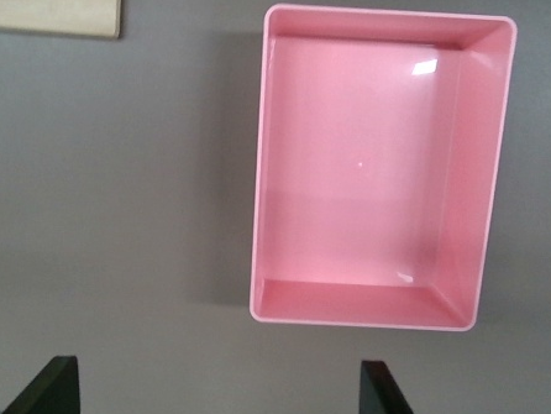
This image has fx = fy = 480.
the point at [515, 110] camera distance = 0.575 m
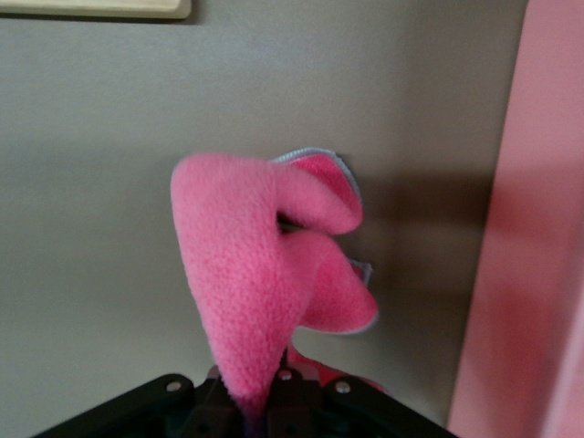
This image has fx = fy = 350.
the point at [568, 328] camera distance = 0.131 m
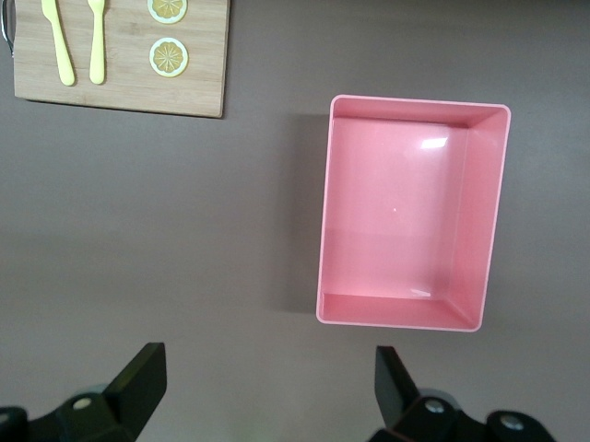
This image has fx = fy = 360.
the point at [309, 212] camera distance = 0.599 m
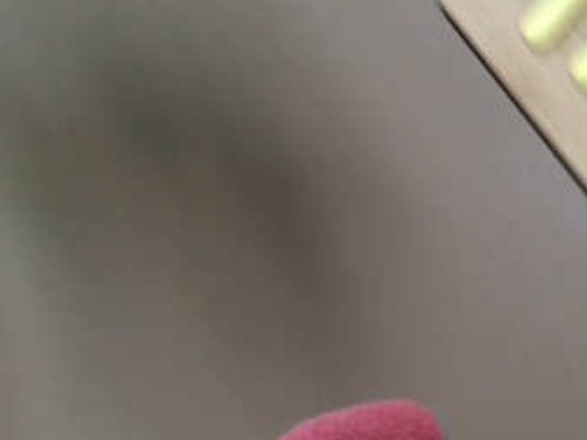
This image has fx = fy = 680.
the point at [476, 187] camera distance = 0.442 m
